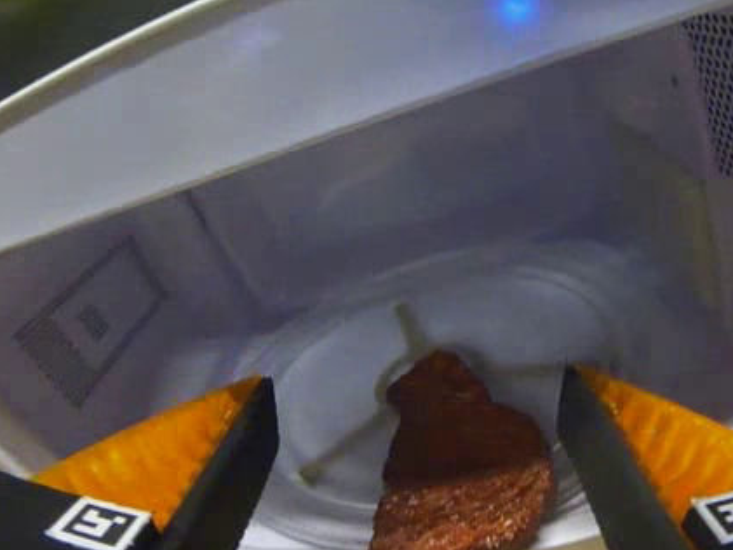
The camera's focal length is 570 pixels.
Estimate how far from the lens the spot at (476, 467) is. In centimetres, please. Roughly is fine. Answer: Around 20 centimetres.
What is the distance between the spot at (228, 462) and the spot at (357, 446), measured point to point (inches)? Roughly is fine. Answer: Looks like 5 inches.
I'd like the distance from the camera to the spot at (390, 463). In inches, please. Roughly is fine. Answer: The spot at (390, 463) sits about 8 inches away.
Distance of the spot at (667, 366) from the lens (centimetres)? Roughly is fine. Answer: 21 centimetres from the camera.
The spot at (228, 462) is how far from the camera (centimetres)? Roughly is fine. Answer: 12 centimetres, roughly.
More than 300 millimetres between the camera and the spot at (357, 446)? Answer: No.
